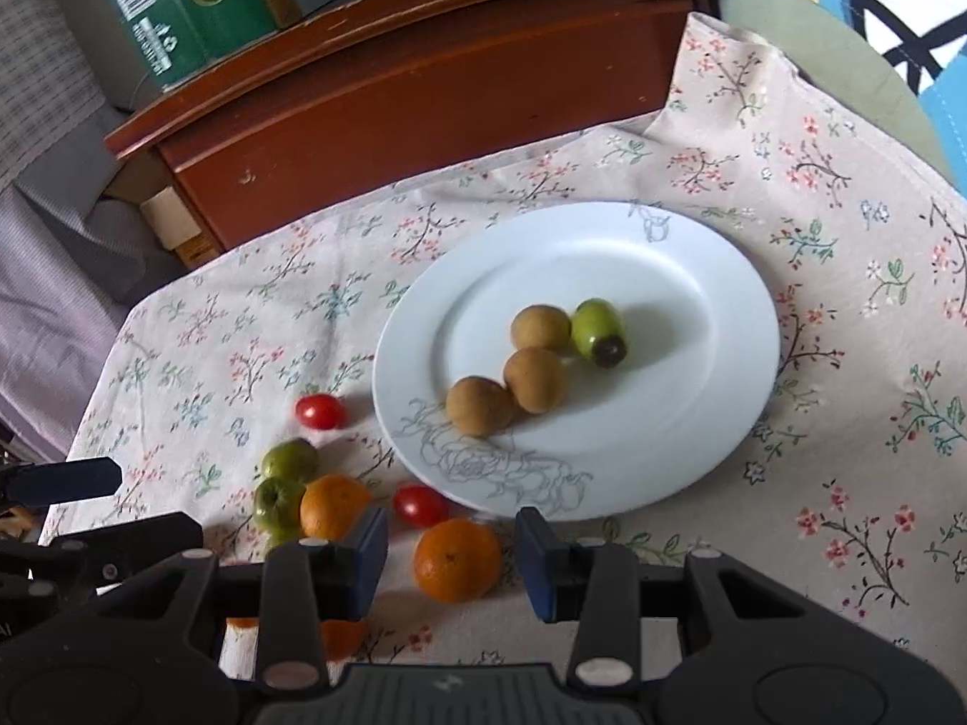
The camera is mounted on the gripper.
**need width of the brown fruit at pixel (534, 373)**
Looks like 0.026 m.

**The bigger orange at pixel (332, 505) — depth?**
The bigger orange at pixel (332, 505) sits about 0.221 m away.

